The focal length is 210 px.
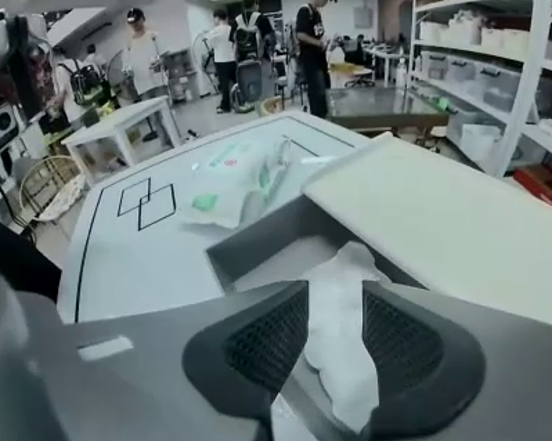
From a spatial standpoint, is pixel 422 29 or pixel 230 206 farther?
pixel 422 29

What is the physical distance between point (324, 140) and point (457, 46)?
206.1 cm

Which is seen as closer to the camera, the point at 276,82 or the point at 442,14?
the point at 442,14

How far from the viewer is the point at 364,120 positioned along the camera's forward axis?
0.821 m

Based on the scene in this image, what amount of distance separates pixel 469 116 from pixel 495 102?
34.8 centimetres

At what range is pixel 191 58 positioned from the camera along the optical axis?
12.421 feet

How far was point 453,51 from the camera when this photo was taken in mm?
1184

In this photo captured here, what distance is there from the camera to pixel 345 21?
3.681 meters

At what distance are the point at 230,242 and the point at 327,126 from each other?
393 millimetres

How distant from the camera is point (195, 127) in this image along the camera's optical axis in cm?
304.9

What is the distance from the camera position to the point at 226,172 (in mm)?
277

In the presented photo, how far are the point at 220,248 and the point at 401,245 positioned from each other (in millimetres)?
146

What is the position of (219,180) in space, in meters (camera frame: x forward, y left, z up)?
(0.274, 0.074, 0.050)

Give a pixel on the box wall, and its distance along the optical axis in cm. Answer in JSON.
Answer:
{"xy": [248, 242], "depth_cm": 20.0}

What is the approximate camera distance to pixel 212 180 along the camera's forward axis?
27.7 cm

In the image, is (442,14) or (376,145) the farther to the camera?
(442,14)

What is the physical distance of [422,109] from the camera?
777mm

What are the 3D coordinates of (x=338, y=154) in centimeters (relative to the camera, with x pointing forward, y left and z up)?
(35.6, -11.1, 12.0)
